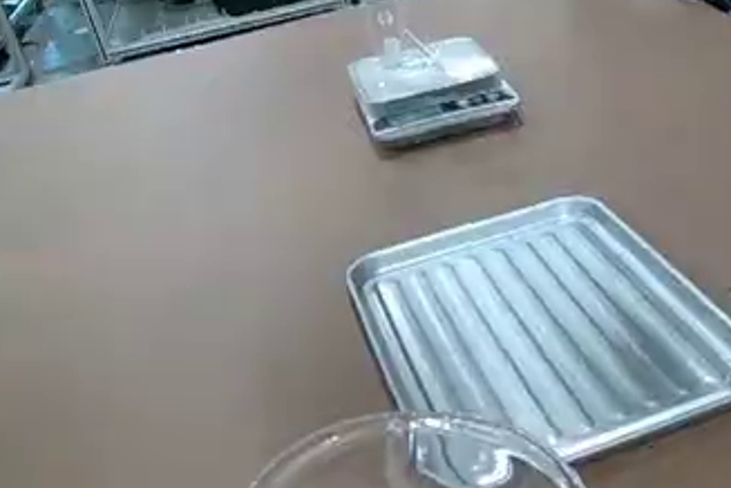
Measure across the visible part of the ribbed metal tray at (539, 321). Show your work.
True size: about 19.9 cm
Edge pixels: (388, 383), (695, 288)
Size in pixels = sqrt((695 - 388)^2 + (383 - 288)^2) = 321 px
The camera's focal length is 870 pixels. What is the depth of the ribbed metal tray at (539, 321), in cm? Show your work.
Depth = focal length * true size / size in pixels = 870 * 19.9 / 321 = 53.9 cm
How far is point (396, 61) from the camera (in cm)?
91.3
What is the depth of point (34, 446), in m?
0.527
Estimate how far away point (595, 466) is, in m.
0.440
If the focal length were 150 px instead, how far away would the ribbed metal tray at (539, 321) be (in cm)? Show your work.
Depth = focal length * true size / size in pixels = 150 * 19.9 / 321 = 9.3 cm
